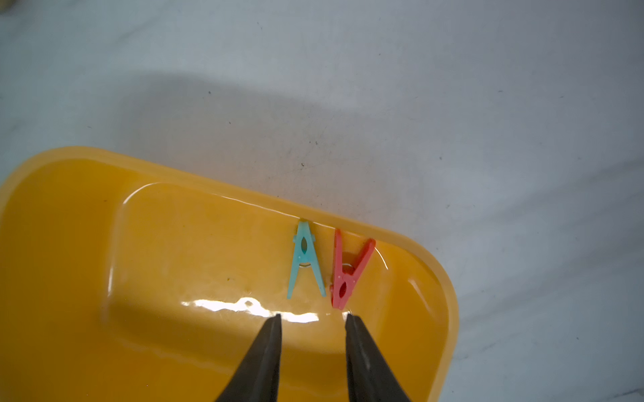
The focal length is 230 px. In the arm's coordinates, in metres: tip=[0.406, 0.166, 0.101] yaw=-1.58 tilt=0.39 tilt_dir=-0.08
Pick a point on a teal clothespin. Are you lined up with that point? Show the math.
Teal clothespin: at (307, 261)
Spot straight below the gripper: (314, 264)
Error right in the image ~ -0.005 m
Error up in the image ~ 0.003 m
Image right, in the arm's axes = (cos(yaw), sin(yaw)) = (cos(-1.58), sin(-1.58)) = (-0.009, -1.000)
Image up, in the arm's axes = (-sin(yaw), cos(yaw)) = (1.000, -0.009)
Move = error right * image right + error up * image up = -0.005 * (-0.009, -1.000) + 0.003 * (1.000, -0.009) = (0.003, 0.005) m
Goal = tip + move = (0.406, 0.166) + (0.003, 0.005) = (0.409, 0.171) m
Length of the move = sqrt(0.003**2 + 0.005**2) = 0.006 m
Lined up (within 0.02 m)? 0.006 < 0.02, so yes
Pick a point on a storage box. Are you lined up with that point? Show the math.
Storage box: at (174, 261)
Spot straight below the gripper: (314, 264)
Error right in the image ~ -0.107 m
Error up in the image ~ 0.002 m
Image right, in the arm's axes = (cos(yaw), sin(yaw)) = (cos(-1.58), sin(-1.58)) = (-0.009, -1.000)
Image up, in the arm's axes = (-sin(yaw), cos(yaw)) = (1.000, -0.009)
Move = error right * image right + error up * image up = -0.107 * (-0.009, -1.000) + 0.002 * (1.000, -0.009) = (0.003, 0.107) m
Goal = tip + move = (0.406, 0.166) + (0.003, 0.107) = (0.409, 0.273) m
Length of the move = sqrt(0.003**2 + 0.107**2) = 0.107 m
Lined up (within 0.02 m)? 0.107 >= 0.02, so no
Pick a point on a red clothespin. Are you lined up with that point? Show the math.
Red clothespin: at (348, 274)
Spot straight below the gripper: (314, 264)
Error right in the image ~ 0.025 m
Error up in the image ~ -0.005 m
Image right, in the arm's axes = (cos(yaw), sin(yaw)) = (cos(-1.58), sin(-1.58)) = (-0.009, -1.000)
Image up, in the arm's axes = (-sin(yaw), cos(yaw)) = (1.000, -0.009)
Move = error right * image right + error up * image up = 0.025 * (-0.009, -1.000) + (-0.005) * (1.000, -0.009) = (-0.005, -0.025) m
Goal = tip + move = (0.406, 0.166) + (-0.005, -0.025) = (0.401, 0.141) m
Length of the move = sqrt((-0.005)**2 + (-0.025)**2) = 0.025 m
Lined up (within 0.02 m)? 0.025 >= 0.02, so no
